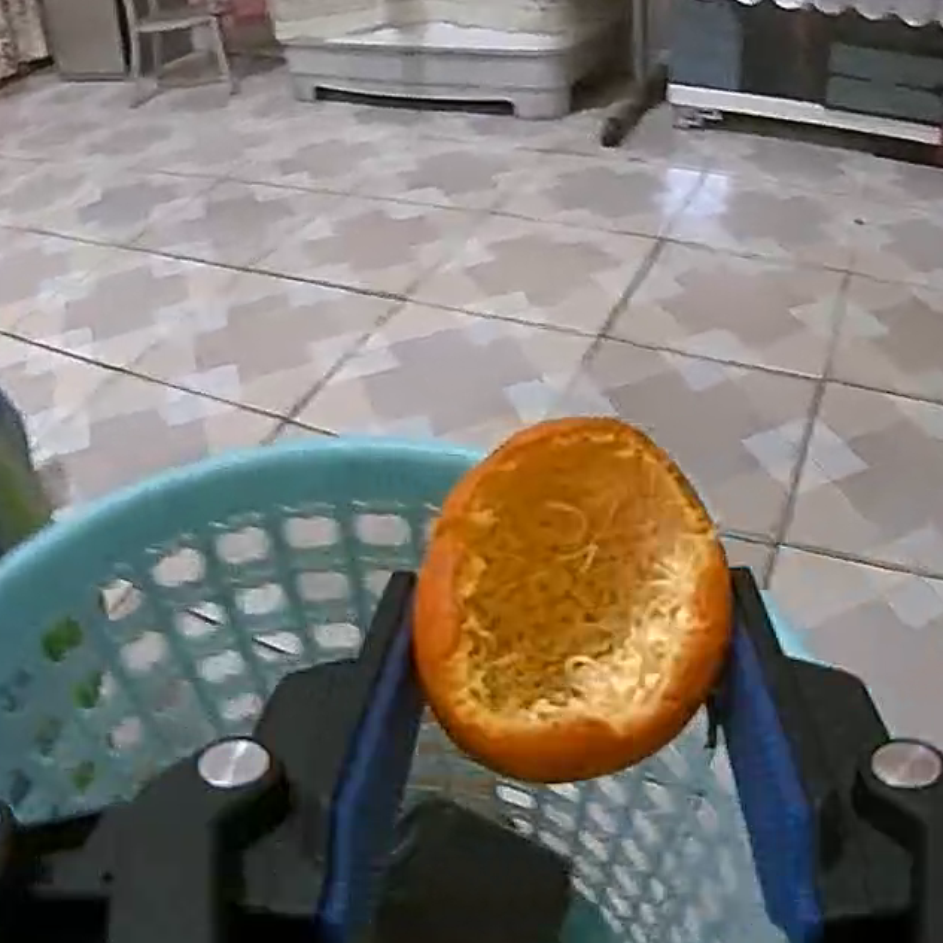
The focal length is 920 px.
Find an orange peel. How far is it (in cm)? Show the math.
Pixel: (571, 601)
Endpoints: (413, 601), (732, 601)
Span in pixels = 732 - 413 = 319 px
Real span ≈ 3.7 cm
Distance from the camera = focal length * real span / span in pixels = 920 * 3.7 / 319 = 10.7 cm
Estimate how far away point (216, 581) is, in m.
0.283
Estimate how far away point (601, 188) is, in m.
1.667
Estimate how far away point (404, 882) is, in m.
0.322
